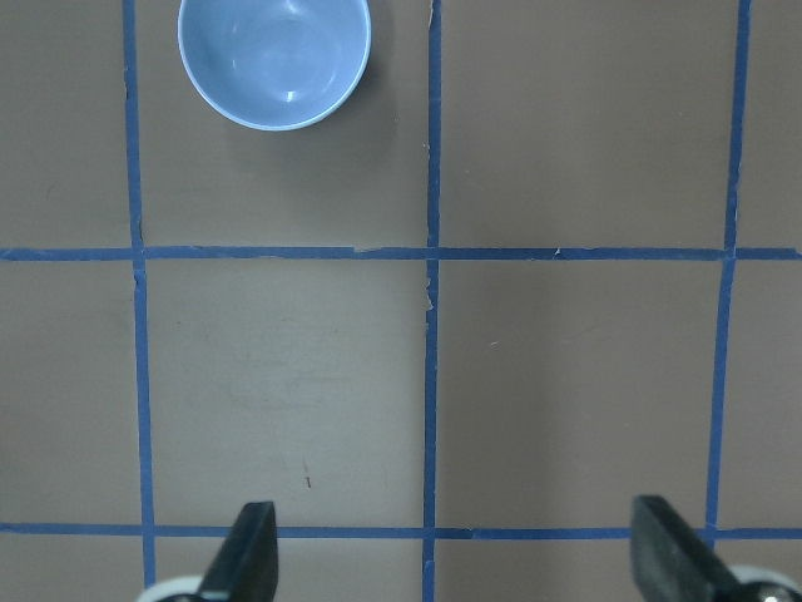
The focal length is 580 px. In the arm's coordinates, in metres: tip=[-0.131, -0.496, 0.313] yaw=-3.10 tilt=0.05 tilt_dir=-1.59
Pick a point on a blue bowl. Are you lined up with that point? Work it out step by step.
Blue bowl: at (275, 55)
Going straight down, the gripper lands at: (421, 349)
Gap right in the picture ~ -0.109 m
Gap up in the picture ~ 0.236 m
Picture right, in the arm's axes = (cos(yaw), sin(yaw)) = (cos(-3.10), sin(-3.10)) = (-0.999, -0.042)
Picture up, in the arm's axes = (-sin(yaw), cos(yaw)) = (0.042, -0.999)
Move = gap right * picture right + gap up * picture up = -0.109 * (-0.999, -0.042) + 0.236 * (0.042, -0.999) = (0.119, -0.231) m
Goal = tip + move = (-0.131, -0.496) + (0.119, -0.231) = (-0.012, -0.727) m
Length of the move = sqrt(0.119**2 + (-0.231)**2) = 0.260 m
Lined up (within 0.02 m)? 0.260 >= 0.02, so no
